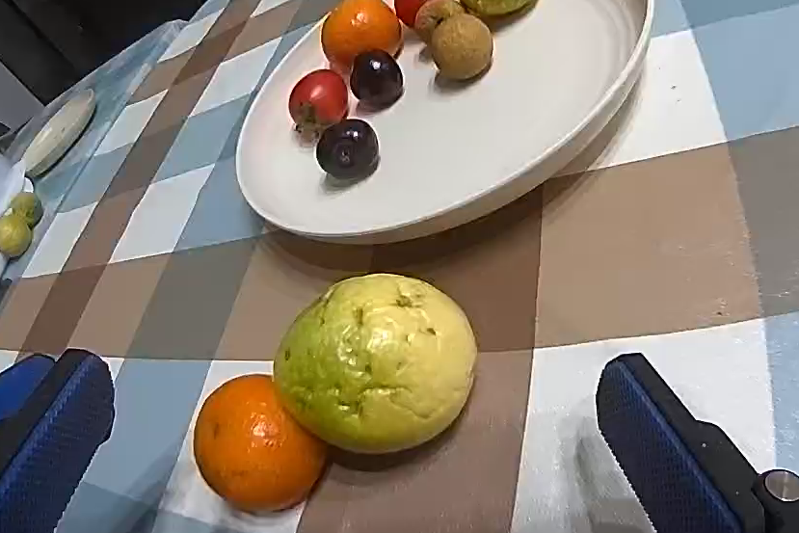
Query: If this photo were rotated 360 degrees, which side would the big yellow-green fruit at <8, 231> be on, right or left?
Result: Left.
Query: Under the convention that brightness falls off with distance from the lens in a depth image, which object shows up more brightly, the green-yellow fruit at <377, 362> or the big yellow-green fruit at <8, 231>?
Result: The green-yellow fruit.
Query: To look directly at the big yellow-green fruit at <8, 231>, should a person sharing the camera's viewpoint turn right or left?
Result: Left.
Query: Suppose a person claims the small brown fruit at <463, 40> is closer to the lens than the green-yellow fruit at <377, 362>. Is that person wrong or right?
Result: Wrong.
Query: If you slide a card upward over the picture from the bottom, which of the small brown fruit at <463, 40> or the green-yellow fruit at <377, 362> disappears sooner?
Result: The green-yellow fruit.
